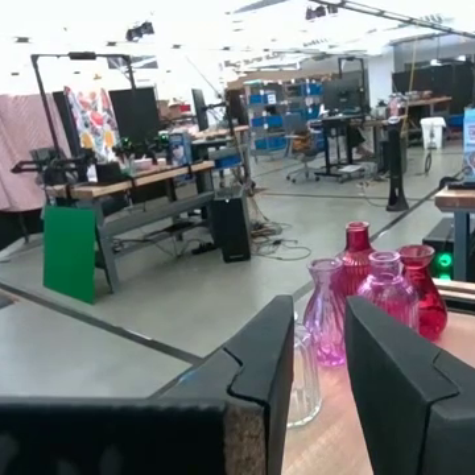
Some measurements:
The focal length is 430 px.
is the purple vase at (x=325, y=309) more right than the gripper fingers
yes

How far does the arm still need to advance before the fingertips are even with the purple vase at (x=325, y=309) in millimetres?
about 292 mm

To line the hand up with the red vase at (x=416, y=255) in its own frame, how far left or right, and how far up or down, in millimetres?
132 mm right; 118 mm down

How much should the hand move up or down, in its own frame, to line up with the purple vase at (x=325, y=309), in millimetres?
160 mm down

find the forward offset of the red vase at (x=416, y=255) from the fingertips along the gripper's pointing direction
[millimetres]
about 338 mm

